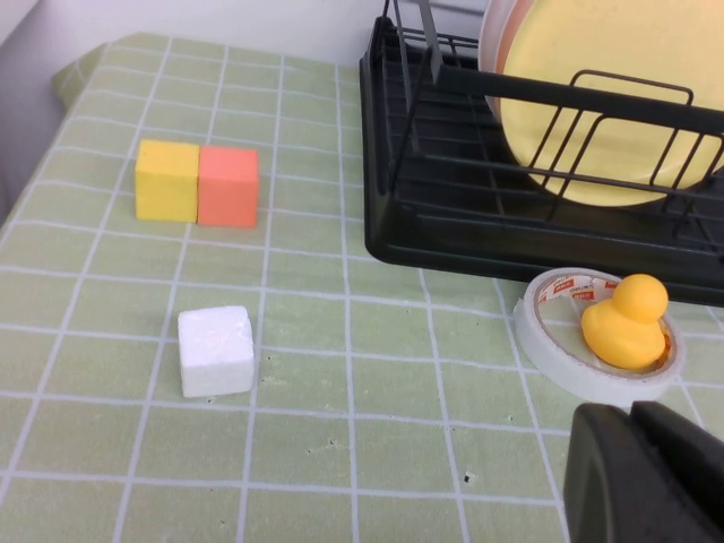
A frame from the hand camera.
Because of the yellow plate located at (668, 42), which side of the frame is the safe lane, right or left?
=> left
Does the right side of the frame lie nearer to the yellow plate located at (668, 42) than the left side does?
=> yes
